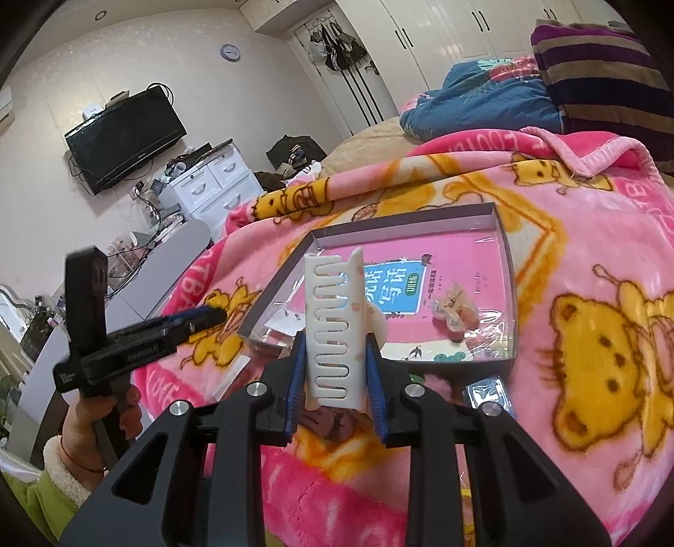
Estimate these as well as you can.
**Question:** From this vantage point, how far off is the surface at (404,331)?
**Answer:** Its depth is about 25.0 cm.

**Question:** From this vantage point, how far off is the surface at (346,379)?
**Answer:** Its depth is about 10.1 cm.

**Question:** From this vantage point, how far off is the surface at (210,122)?
**Answer:** Its depth is about 160.2 cm.

**Question:** From this vantage point, how far off is the surface at (362,368)?
**Answer:** Its depth is about 10.1 cm.

**Question:** From this vantage point, how far off is the surface at (419,341)?
**Answer:** Its depth is about 23.3 cm.

**Question:** From this vantage point, how far off is the surface at (356,293)?
**Answer:** Its depth is about 10.6 cm.

**Question:** If I drew a straight line from the surface at (346,379) to the surface at (266,217), how long would it be?
**Answer:** It's about 55.6 cm.

**Question:** Find the distance between the surface at (362,368) and the surface at (356,293).
**Answer:** Just about 3.2 cm.

